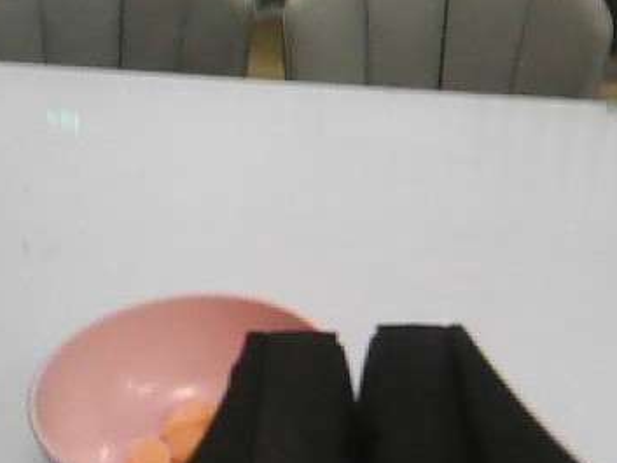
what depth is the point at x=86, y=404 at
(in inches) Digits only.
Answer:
16.4
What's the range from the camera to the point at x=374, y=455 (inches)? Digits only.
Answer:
3.7
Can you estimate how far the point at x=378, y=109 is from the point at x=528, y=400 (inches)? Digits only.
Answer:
17.9
